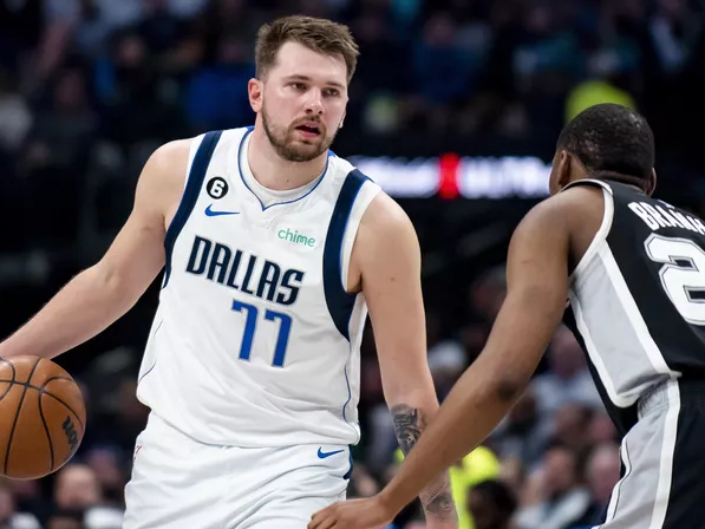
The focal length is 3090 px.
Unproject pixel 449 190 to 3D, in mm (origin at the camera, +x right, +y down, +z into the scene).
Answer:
(865, -660, 27658)

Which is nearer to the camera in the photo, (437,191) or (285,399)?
(285,399)

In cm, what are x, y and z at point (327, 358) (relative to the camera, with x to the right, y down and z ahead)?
(-8, 32, 1051)

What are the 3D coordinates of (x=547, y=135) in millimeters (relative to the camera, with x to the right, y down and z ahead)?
(1762, -1169, 27983)

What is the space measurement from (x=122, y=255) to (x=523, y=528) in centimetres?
985

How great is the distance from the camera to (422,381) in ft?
34.3

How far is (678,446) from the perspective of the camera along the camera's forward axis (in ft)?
27.6

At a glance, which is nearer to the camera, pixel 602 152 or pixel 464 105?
pixel 602 152

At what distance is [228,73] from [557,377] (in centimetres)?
543

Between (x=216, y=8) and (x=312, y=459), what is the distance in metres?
22.2

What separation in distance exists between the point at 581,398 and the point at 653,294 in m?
16.7

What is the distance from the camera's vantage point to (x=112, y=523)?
781 inches

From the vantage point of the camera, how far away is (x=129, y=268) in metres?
11.0

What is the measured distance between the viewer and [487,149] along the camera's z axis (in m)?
27.7

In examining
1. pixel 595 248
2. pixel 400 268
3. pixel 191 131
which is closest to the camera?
pixel 595 248

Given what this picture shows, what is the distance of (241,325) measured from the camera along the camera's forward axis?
10.4m

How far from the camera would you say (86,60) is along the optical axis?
31.7 metres

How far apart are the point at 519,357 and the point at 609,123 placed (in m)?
1.16

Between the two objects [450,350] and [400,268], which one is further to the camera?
[450,350]

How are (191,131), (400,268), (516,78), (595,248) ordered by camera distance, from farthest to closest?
(516,78) → (191,131) → (400,268) → (595,248)

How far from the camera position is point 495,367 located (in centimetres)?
870

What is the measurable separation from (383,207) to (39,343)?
137cm

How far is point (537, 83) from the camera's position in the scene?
30.5 m
